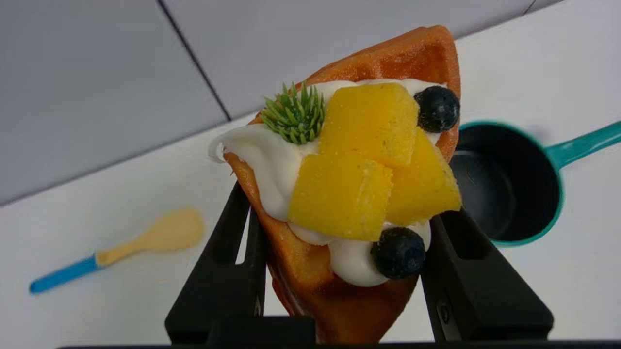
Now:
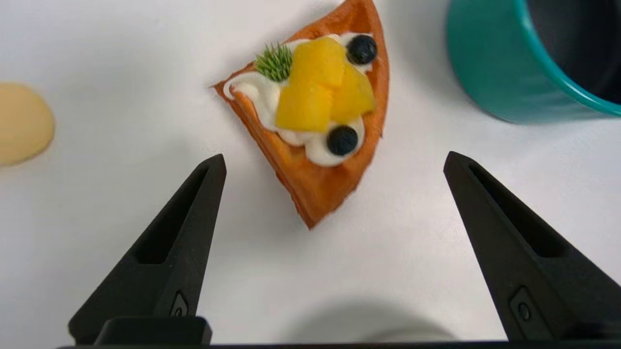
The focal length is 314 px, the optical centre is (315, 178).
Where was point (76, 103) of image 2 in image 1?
[211, 224]
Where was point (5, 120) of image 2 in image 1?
[177, 232]
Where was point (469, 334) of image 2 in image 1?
out of view
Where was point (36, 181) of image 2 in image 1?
[182, 265]
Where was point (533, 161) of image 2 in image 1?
hidden
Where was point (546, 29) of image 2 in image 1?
[469, 194]
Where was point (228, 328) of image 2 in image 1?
out of view
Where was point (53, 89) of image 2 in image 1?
[201, 216]
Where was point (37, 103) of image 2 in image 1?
[193, 223]
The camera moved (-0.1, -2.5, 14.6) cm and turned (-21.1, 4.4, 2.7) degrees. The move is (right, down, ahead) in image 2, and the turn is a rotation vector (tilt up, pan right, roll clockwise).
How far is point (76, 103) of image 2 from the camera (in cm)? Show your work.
Match in image 1: (211, 224)
Lens distortion: small
Without the rotation = (211, 224) rotated by (21.1, -4.4, -2.7) degrees = (181, 112)
Shift in x = 181 - 76 = 105 px
Pixels from centre = 181 - 315 = -134 px
Depth = (focal length × move right - pixels from centre × move ahead) / shift = (314 × (-0.1) - (-134) × 14.6) / 105 = (-31.4 - (-1956.4)) / 105 = 1925 / 105 = 18.3 cm
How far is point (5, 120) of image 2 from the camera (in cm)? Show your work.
Match in image 1: (177, 232)
Lens distortion: small
Without the rotation = (177, 232) rotated by (21.1, -4.4, -2.7) degrees = (147, 122)
Shift in x = 147 - 5 = 142 px
Pixels from centre = 147 - 315 = -168 px
Depth = (focal length × move right - pixels from centre × move ahead) / shift = (314 × (-0.1) - (-168) × 14.6) / 142 = (-31.4 - (-2452.8)) / 142 = 2421.4 / 142 = 17.1 cm
